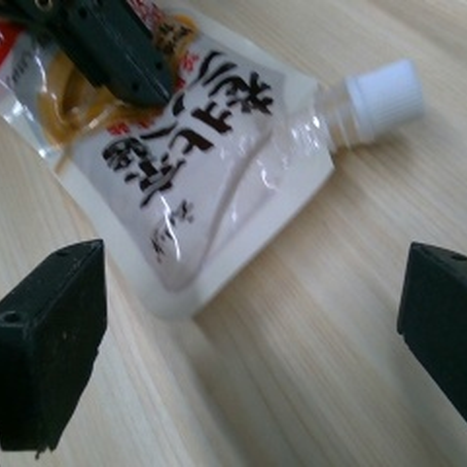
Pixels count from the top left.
[INFO] distance from camera to the ribbed white plastic cap: 0.121 meters
[INFO] range to the packet: 0.126 meters
[INFO] width of the ribbed white plastic cap: 0.019 meters
